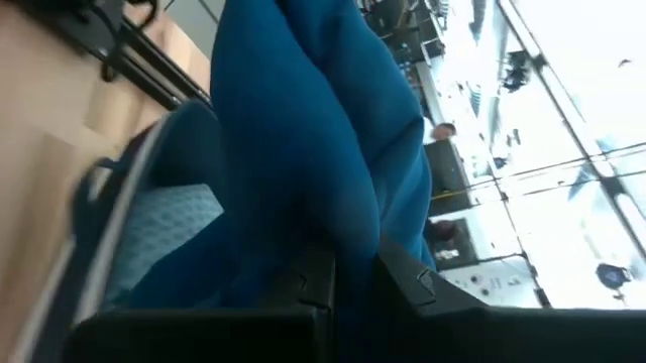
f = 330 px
In this photo, does the navy garment at pixel (347, 218) lie less than 7.7 inches from the point the shot was taken from?
A. No
B. Yes
Answer: B. Yes
Using depth, how far is point (101, 208) from point (343, 22)?
A. 3 inches
B. 9 inches
C. 5 inches
D. 7 inches
Answer: B. 9 inches
Give me the range from the camera to point (159, 58).
A. 4 inches
B. 2 inches
C. 9 inches
D. 19 inches
Answer: D. 19 inches
Roughly how far is the navy garment at pixel (347, 218) from point (116, 84) in the actual scene?
A. 18 inches
B. 12 inches
C. 6 inches
D. 8 inches
Answer: A. 18 inches
